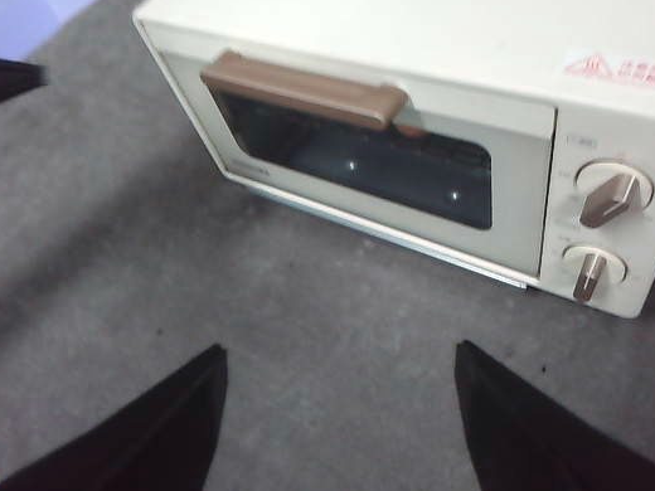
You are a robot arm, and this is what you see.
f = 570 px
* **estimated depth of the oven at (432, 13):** 0.317 m
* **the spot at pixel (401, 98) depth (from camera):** 0.308 m
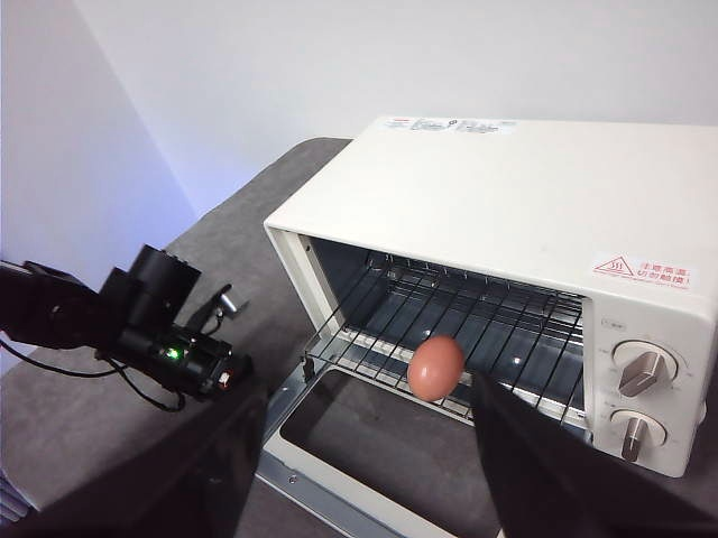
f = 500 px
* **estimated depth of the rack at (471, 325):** 0.544 m
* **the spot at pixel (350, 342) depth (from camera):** 0.555 m
